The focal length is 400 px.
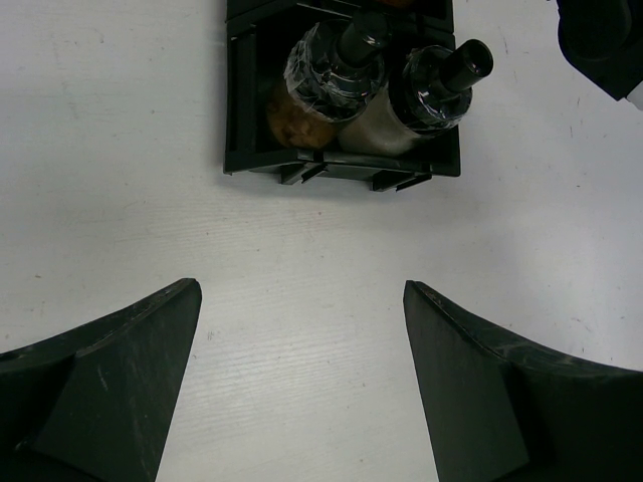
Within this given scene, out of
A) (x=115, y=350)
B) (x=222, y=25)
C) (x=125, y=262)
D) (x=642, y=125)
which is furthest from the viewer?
(x=642, y=125)

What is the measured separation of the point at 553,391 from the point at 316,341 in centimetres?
29.4

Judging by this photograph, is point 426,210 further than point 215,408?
Yes

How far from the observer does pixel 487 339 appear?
8.8 cm

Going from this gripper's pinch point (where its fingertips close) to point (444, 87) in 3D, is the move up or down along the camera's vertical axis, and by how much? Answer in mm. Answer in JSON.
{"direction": "up", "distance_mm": 120}

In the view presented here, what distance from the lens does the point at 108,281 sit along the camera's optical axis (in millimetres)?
287

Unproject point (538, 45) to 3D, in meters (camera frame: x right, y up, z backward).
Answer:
(0.273, 0.243, -0.475)

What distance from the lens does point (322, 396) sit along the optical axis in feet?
1.11

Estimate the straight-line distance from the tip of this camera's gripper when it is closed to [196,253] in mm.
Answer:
185

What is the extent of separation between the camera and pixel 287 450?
32.4cm

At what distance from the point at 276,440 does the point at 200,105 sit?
11.09 inches

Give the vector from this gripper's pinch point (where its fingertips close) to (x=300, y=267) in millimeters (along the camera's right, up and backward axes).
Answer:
(-6, -3, -193)

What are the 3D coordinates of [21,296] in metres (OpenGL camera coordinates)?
(-0.200, -0.036, -0.267)

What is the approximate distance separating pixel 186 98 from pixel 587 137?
0.48 m

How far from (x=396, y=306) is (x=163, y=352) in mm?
286

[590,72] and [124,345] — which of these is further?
[590,72]

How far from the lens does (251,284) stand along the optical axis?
325 mm

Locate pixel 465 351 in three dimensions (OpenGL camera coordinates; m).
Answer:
(0.034, -0.024, -0.089)

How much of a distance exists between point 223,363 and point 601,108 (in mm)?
558

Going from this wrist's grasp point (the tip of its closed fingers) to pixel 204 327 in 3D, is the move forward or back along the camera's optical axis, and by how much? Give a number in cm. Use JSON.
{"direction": "forward", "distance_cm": 15.9}

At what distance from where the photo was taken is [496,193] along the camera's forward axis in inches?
16.96

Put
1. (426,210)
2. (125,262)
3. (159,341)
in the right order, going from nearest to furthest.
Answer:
(159,341) < (125,262) < (426,210)

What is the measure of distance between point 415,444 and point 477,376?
0.33 meters

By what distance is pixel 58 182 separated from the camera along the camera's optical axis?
0.921ft

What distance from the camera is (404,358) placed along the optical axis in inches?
14.63

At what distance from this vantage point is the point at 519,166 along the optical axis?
0.45 m

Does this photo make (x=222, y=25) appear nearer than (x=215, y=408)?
No
